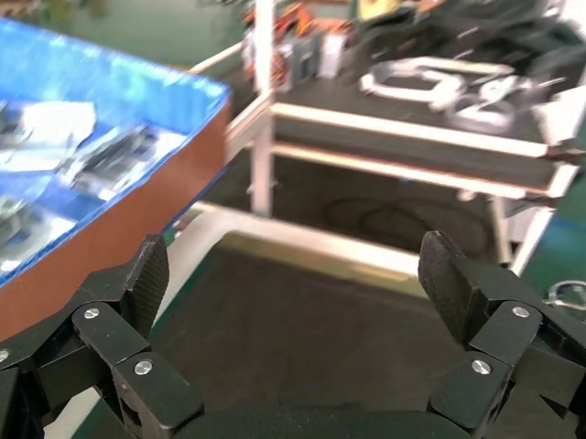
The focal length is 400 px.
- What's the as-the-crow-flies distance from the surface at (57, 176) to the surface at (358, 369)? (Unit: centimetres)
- 38.7 cm
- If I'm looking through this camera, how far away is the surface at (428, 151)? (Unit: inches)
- 40.2 in
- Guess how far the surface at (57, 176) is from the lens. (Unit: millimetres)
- 373 mm
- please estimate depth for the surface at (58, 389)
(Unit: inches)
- 3.8 in
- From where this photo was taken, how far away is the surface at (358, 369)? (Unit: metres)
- 0.468 m
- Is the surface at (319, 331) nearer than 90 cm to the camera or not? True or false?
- true
